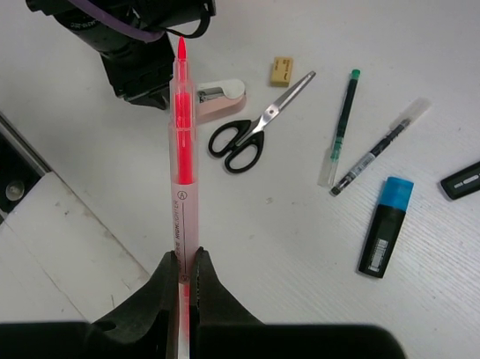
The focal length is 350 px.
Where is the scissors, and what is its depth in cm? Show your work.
Location: (249, 135)
Edge pixels: (227, 155), (311, 71)
Apparent span = √((311 − 227)² + (155 − 71)²) = 119 px
Actual span ≈ 14.1 cm
Distance from the camera = focal length × actual span / apparent span = 350 × 14.1 / 119 = 41.5 cm
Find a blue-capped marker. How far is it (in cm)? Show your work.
Location: (382, 233)
Edge pixels: (369, 274), (401, 179)
Apparent span = √((401 − 369)² + (274 − 179)²) = 100 px
Actual span ≈ 10.3 cm
Distance from the camera = focal length × actual span / apparent span = 350 × 10.3 / 100 = 36.1 cm
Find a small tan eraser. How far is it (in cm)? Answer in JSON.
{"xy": [283, 65], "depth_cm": 41.4}
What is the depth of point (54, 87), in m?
0.51
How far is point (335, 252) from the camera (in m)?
0.37
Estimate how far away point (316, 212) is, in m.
0.38
